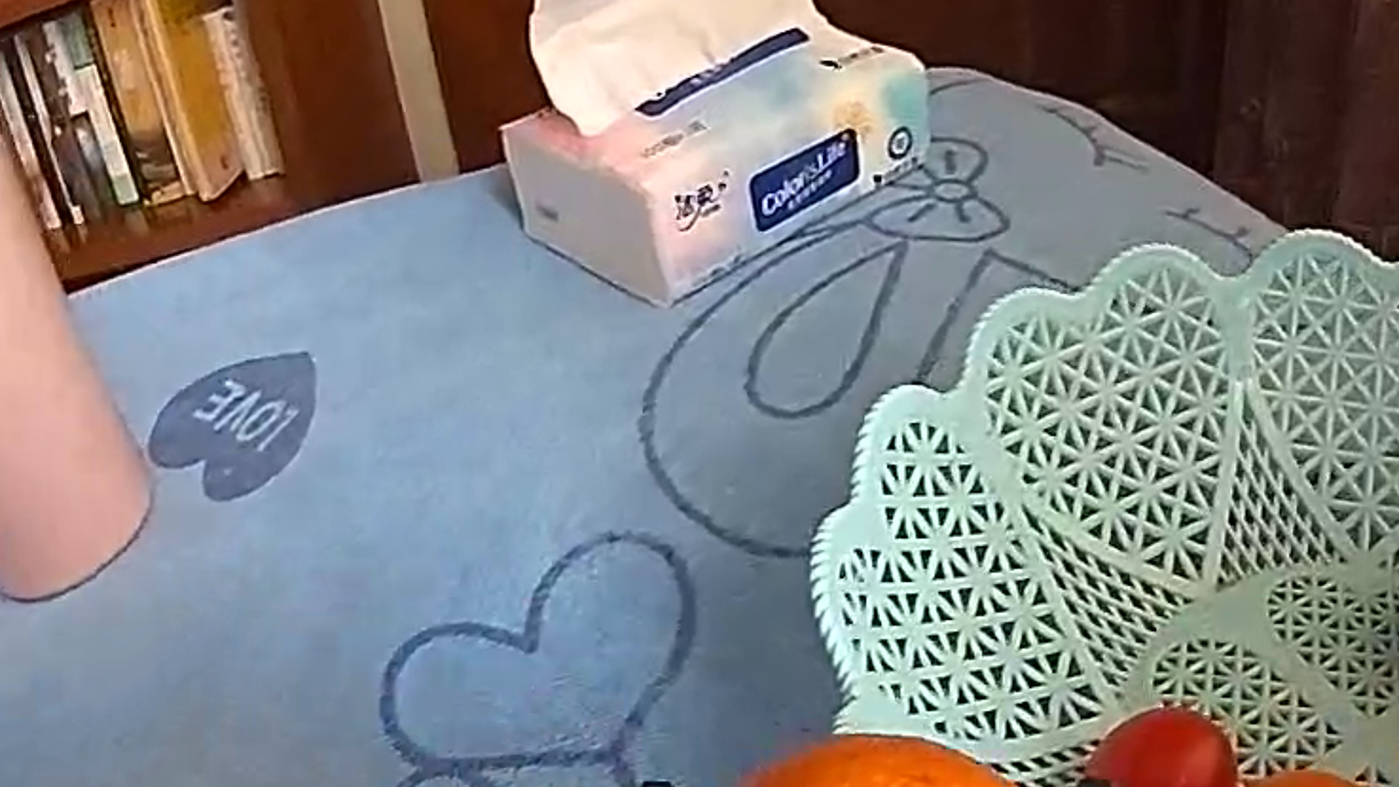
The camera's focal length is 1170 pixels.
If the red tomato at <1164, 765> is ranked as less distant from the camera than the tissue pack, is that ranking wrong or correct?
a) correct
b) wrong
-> a) correct
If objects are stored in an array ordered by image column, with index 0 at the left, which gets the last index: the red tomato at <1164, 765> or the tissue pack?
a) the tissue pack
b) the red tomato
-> b) the red tomato
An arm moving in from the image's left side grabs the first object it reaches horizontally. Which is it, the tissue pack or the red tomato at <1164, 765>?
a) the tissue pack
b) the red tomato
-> a) the tissue pack
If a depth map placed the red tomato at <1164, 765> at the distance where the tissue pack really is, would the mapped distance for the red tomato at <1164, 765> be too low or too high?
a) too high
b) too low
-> a) too high
